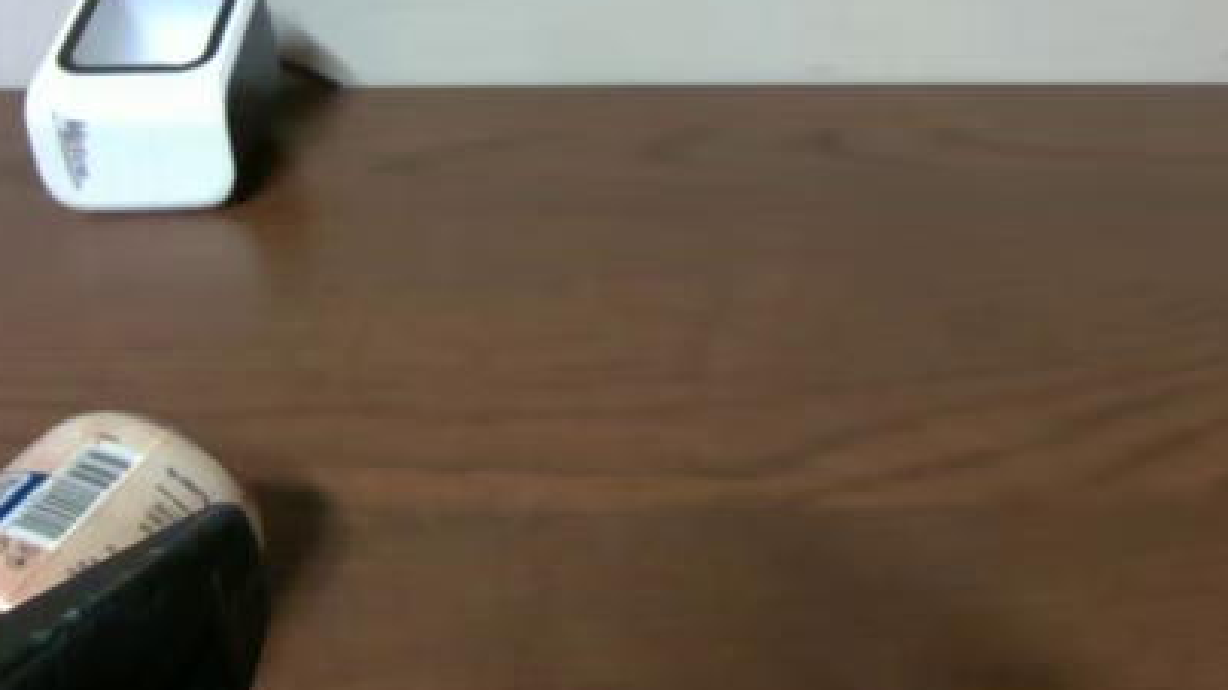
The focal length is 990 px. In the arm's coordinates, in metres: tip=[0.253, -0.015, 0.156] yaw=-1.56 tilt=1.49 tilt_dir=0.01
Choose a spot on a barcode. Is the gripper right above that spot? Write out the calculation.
Barcode: at (77, 484)
Going straight down, the gripper lands: below the image
Gap right in the image ≈ -0.159 m
Gap up in the image ≈ 0.105 m
Image right, in the arm's axes = (cos(yaw), sin(yaw)) = (cos(-1.56), sin(-1.56)) = (0.011, -1.000)
Image up, in the arm's axes = (-sin(yaw), cos(yaw)) = (1.000, 0.011)
Move = gap right × image right + gap up × image up = -0.159 × (0.011, -1.000) + 0.105 × (1.000, 0.011) = (0.103, 0.160) m
Target = tip + move = (0.253, -0.015) + (0.103, 0.160) = (0.356, 0.145) m
Length of the move = √(0.103² + 0.160²) = 0.190 m
Lined up (within 0.02 m)? 0.190 ≥ 0.02, so no
